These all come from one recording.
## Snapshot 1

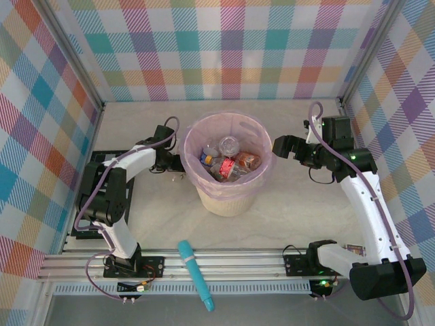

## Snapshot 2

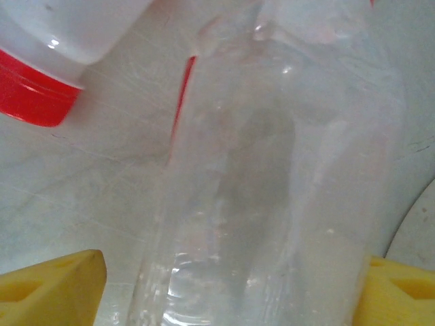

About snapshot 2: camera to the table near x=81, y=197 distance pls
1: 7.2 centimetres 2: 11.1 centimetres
2
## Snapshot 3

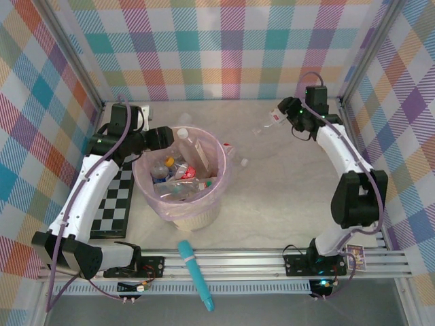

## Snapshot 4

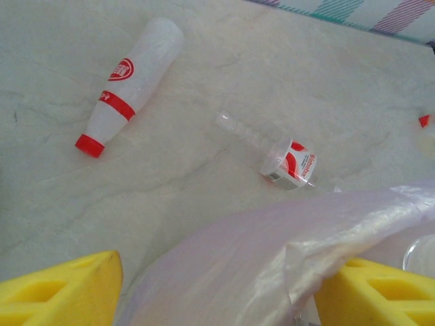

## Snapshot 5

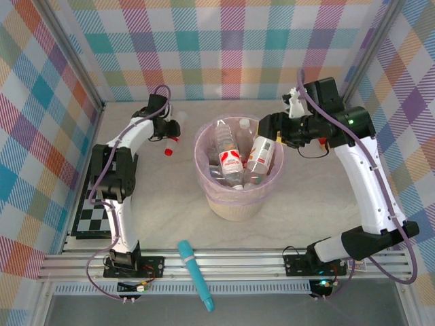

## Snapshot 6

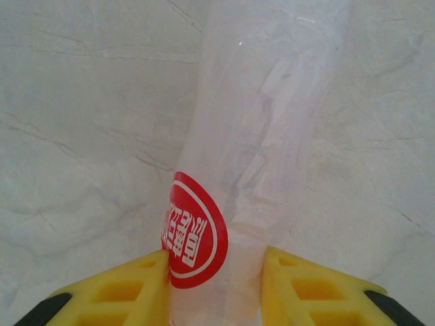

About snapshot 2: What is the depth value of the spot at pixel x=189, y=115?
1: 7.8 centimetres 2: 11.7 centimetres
2
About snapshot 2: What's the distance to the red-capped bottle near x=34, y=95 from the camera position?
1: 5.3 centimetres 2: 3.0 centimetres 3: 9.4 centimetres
3
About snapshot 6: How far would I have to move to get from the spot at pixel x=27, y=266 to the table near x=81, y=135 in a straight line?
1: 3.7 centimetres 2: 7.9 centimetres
2
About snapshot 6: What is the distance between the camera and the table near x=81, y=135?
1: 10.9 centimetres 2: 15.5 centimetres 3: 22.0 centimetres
2
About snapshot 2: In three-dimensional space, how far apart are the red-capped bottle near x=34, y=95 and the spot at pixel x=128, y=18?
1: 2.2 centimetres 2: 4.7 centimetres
2
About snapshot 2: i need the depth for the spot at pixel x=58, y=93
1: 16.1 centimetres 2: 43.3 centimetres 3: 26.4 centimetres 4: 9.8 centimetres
4
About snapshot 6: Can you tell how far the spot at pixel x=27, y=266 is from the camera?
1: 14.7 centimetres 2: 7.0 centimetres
1
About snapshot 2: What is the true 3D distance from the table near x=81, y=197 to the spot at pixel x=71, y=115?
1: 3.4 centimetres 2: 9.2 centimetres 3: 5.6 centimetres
1
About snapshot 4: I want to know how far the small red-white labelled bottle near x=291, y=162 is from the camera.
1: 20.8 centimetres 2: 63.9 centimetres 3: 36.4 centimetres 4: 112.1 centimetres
3
